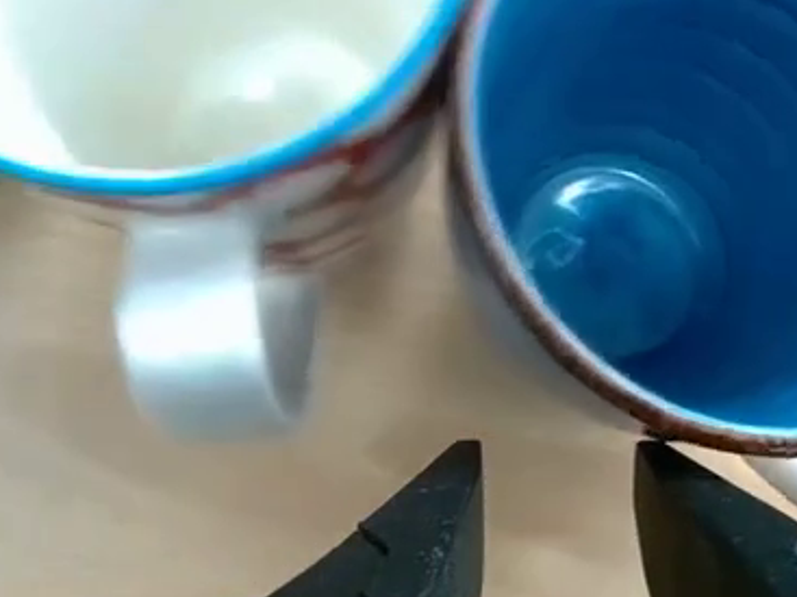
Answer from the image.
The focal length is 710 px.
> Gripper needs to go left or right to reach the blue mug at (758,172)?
The blue mug at (758,172) is positioned to the gripper's right.
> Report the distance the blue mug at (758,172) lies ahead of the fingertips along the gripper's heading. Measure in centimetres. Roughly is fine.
Looking down the gripper's axis, the fingertips are behind the blue mug at (758,172) by 6 centimetres.
